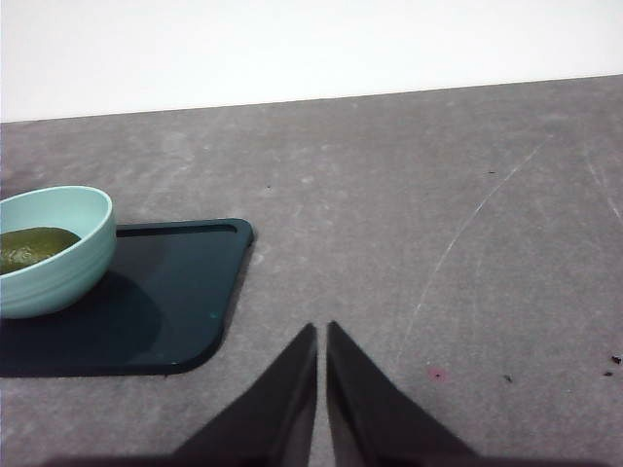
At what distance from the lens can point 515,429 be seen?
0.705 feet

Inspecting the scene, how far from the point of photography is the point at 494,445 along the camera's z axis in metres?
0.210

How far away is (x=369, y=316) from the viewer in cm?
28.7

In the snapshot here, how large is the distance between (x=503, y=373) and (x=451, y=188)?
0.211 m

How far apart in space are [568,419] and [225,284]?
22.3 centimetres

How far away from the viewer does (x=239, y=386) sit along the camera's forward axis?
0.251 metres

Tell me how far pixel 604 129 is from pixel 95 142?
63.6 cm

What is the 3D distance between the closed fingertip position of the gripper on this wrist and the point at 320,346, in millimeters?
152

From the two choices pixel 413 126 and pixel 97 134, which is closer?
pixel 413 126

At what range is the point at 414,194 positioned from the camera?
16.24 inches

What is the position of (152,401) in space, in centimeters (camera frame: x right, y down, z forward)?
(-9.4, 9.6, 24.9)

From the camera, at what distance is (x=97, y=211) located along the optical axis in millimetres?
339

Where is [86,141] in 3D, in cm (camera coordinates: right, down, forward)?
(-32.5, -12.7, 61.5)

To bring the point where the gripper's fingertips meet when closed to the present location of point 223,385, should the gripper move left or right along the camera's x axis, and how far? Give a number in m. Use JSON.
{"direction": "left", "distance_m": 0.056}

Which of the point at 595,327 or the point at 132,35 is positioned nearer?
the point at 595,327

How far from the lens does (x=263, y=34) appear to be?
2.089 ft

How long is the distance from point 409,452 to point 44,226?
1.225 feet

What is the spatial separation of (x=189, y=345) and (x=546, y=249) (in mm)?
261

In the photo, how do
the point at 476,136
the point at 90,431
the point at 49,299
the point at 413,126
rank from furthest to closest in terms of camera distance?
the point at 413,126
the point at 476,136
the point at 49,299
the point at 90,431

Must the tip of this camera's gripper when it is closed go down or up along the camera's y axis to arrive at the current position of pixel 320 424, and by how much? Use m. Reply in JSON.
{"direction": "down", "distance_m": 0.070}

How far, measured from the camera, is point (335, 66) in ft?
2.149

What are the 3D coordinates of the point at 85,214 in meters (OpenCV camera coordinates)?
(-0.185, -0.014, 0.348)

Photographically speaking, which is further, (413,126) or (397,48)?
(397,48)

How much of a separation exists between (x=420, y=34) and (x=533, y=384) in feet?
1.752

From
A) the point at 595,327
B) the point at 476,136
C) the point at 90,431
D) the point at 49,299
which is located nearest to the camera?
the point at 90,431

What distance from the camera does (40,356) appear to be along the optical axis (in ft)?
0.919

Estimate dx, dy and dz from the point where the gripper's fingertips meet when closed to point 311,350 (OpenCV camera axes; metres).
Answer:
(-0.003, -0.001, -0.019)
